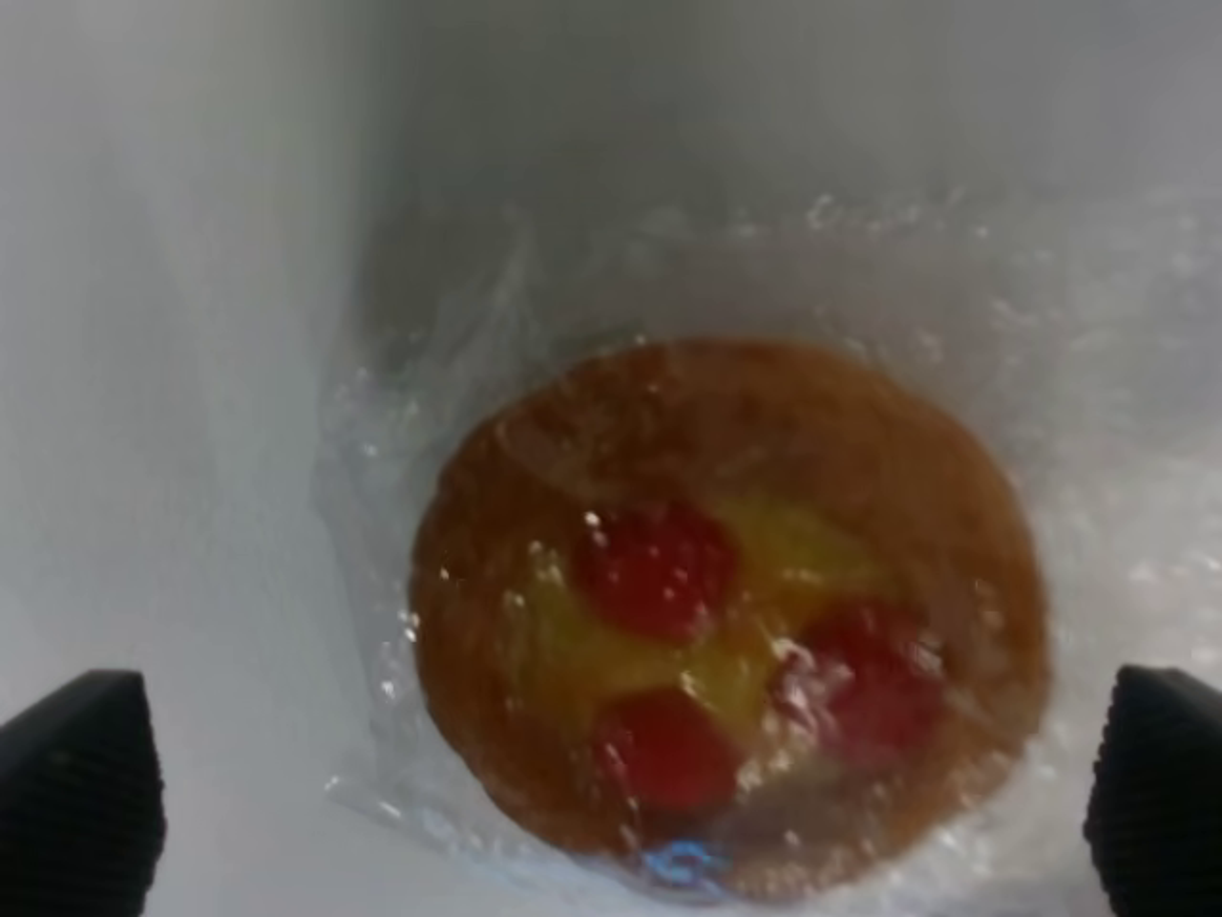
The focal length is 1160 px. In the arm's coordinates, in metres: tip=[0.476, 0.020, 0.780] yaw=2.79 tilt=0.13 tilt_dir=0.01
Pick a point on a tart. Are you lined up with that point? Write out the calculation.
Tart: pixel (736, 619)
Going straight down, the gripper lands at: (643, 703)
Offset right in the picture ≈ 0.009 m
Offset up in the picture ≈ 0.012 m
Picture right, in the arm's axes = (cos(yaw), sin(yaw)) = (cos(2.79), sin(2.79)) = (-0.939, 0.344)
Picture up, in the arm's axes = (-sin(yaw), cos(yaw)) = (-0.344, -0.939)
Move = offset right * picture right + offset up * picture up = 0.009 * (-0.939, 0.344) + 0.012 * (-0.344, -0.939) = (-0.013, -0.008) m
New position = tip + move = (0.476, 0.020) + (-0.013, -0.008) = (0.463, 0.012) m
Distance to move = sqrt((-0.013)^2 + (-0.008)^2) = 0.015 m
Lined up (within 0.02 m)? 0.015 < 0.02, so yes
